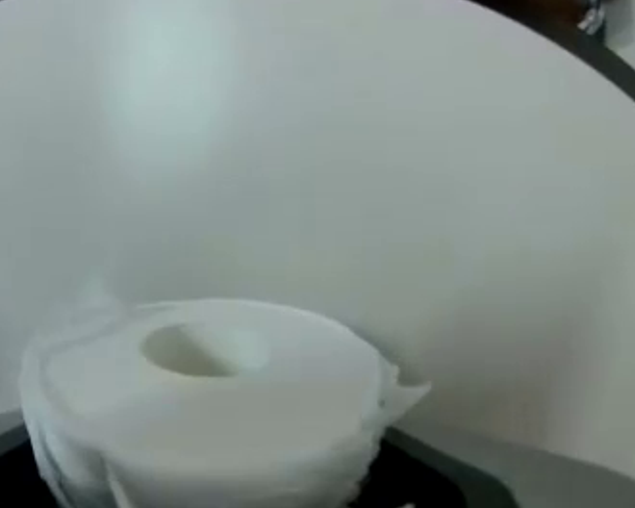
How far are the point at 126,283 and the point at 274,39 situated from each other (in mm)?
152

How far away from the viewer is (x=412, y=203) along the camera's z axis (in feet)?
0.410

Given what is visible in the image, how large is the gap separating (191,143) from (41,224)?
0.446 ft

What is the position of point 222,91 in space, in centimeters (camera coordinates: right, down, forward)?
(-3.9, -7.6, 12.0)

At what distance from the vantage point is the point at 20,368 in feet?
0.591

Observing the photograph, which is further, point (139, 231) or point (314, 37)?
point (139, 231)

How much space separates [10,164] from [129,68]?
136mm

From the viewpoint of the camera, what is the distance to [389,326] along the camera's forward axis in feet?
0.447

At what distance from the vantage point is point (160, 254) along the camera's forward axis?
0.453ft

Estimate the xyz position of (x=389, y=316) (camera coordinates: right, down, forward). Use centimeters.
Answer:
(3.3, 2.8, 13.5)

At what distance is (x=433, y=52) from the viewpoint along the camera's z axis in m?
0.112

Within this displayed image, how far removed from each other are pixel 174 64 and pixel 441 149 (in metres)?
0.127

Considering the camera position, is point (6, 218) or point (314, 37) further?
point (6, 218)

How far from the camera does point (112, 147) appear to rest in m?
0.128

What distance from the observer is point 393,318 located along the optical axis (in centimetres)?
13.5

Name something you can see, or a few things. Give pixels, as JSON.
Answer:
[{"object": "white toilet paper roll", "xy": [208, 399]}]

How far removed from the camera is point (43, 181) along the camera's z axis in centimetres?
13.5
